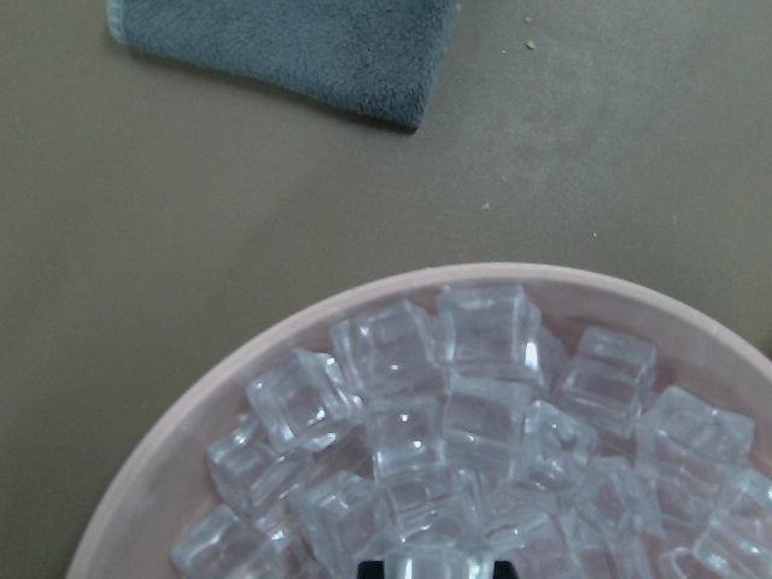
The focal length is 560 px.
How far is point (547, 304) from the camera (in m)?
0.181
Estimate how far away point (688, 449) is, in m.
0.162
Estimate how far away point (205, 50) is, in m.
0.209
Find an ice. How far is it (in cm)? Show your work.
Pixel: (302, 404)
Opposite edges: (263, 422), (343, 381)
Apparent size = sqrt((343 - 263)^2 + (422 - 381)^2) = 90 px
Actual size ≈ 2.5 cm
Depth = focal length * actual size / apparent size = 560 * 2.5 / 90 = 15.6 cm
